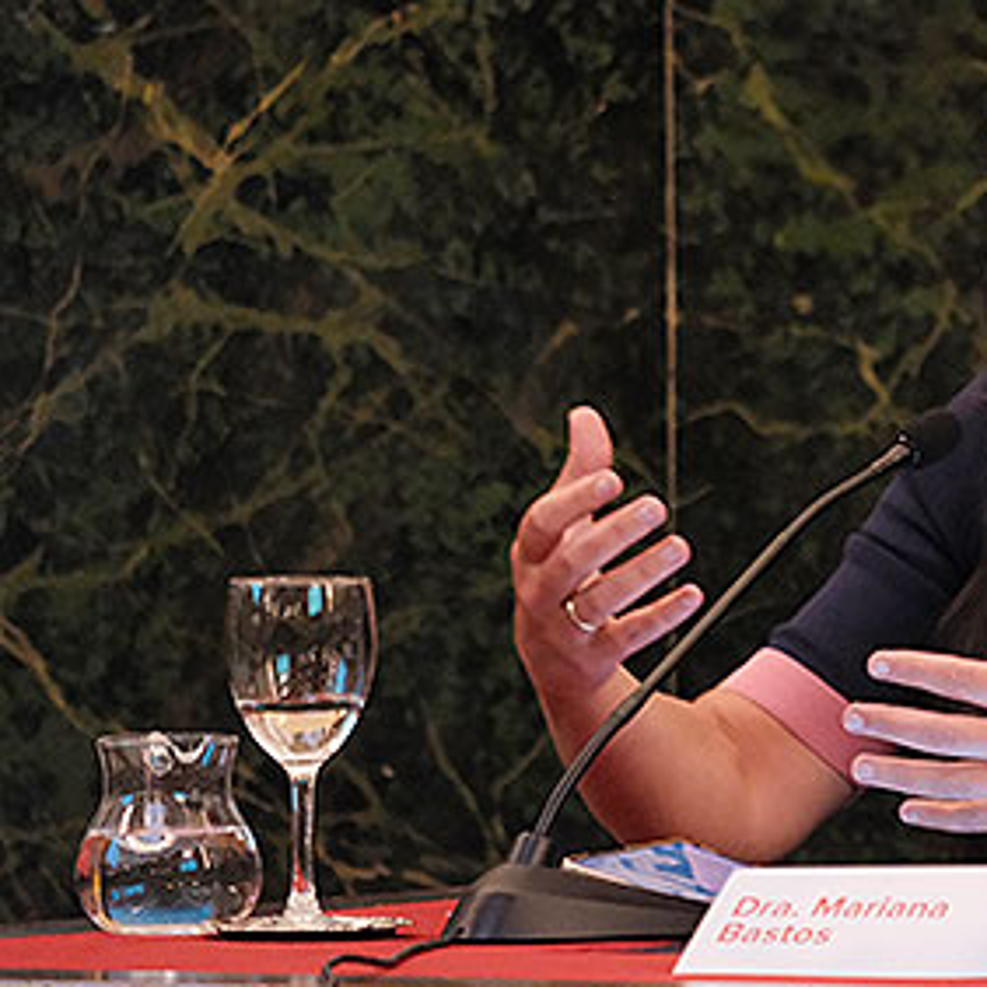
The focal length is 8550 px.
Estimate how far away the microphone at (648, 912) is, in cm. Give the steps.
Edges: (948, 412), (527, 943)
Actual span across the line of sight ≈ 34.3 cm
Apparent span = √((948 - 527)² + (943 - 412)²) = 678 px
Depth = focal length · actual span / apparent span = 8550 · 34.3 / 678 = 432.5 cm
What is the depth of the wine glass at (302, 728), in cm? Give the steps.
Edges: (309, 575), (316, 938)
Actual span across the line of sight ≈ 19.0 cm
Apparent span = √((316 - 309)² + (938 - 575)²) = 363 px
Depth = focal length · actual span / apparent span = 8550 · 19.0 / 363 = 447.5 cm
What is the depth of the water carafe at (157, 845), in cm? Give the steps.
Edges: (160, 731), (160, 936)
Actual span across the line of sight ≈ 10.7 cm
Apparent span = 936 - 731 = 205 px
Depth = focal length · actual span / apparent span = 8550 · 10.7 / 205 = 446.3 cm
